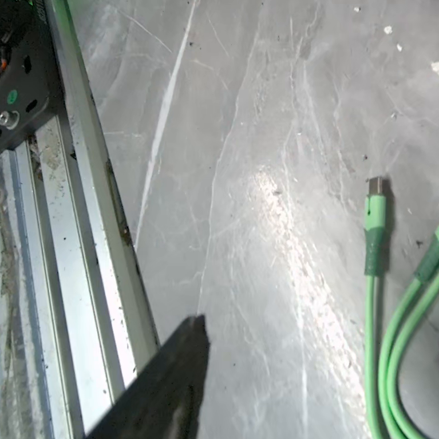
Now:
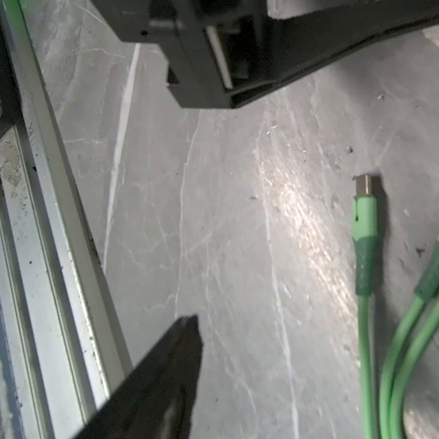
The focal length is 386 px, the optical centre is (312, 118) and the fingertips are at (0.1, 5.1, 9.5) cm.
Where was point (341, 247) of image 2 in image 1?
[353, 236]
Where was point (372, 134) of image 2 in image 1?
[384, 145]
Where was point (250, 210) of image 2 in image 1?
[276, 202]
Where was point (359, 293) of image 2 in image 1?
[367, 274]
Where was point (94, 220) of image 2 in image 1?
[129, 204]
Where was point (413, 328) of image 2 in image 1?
[410, 304]
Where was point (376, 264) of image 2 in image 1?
[383, 250]
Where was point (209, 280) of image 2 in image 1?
[233, 260]
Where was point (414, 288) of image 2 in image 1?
[413, 271]
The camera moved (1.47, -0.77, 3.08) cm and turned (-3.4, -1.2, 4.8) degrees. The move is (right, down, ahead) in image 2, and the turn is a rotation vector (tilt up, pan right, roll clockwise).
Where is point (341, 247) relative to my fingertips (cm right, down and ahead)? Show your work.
Same point in image 1: (353, 236)
Lens distortion: small
With the camera's turn undone = (353, 236) rotated by (3.4, 1.2, -4.8) degrees = (369, 208)
Shift in y = 208 - 247 = -39 px
Pixels from centre = 208 - 118 = 90 px
Depth = (focal length × move down - pixels from centre × move ahead) / shift = (386 × (-0.77) - 90 × 3.08) / (-39) = (-297.22 - 277.2) / (-39) = -574.42 / (-39) = 14.7 cm
Right of the camera ≈ 1.1 cm
Down from the camera ≈ 4.6 cm
From the fingertips = (right, down, depth) - fingertips = (1.1, 4.6, 14.7) - (0.1, 5.1, 9.5) = (1.0, -0.5, 5.2) cm
Is that point where the fingertips would close? no
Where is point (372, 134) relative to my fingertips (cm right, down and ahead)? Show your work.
Same point in image 1: (384, 145)
Lens distortion: small
With the camera's turn undone = (384, 145) rotated by (3.4, 1.2, -4.8) degrees = (393, 116)
Shift in x = 393 - 372 = 21 px
Pixels from centre = 393 - 312 = 81 px
Depth = (focal length × move right - pixels from centre × move ahead) / shift = (386 × 1.47 - 81 × 3.08) / 21 = (567.42 - 249.48) / 21 = 317.94 / 21 = 15.1 cm
Right of the camera = (x - centre x) × depth / focal length = (372 - 312) × 15.1 / 386 = 2.3 cm
Down from the camera = (y - centre y) × depth / focal length = (134 - 118) × 15.1 / 386 = 0.6 cm
From the fingertips = (right, down, depth) - fingertips = (2.3, 0.6, 15.1) - (0.1, 5.1, 9.5) = (2.2, -4.5, 5.6) cm
Is that point where the fingertips would close? no
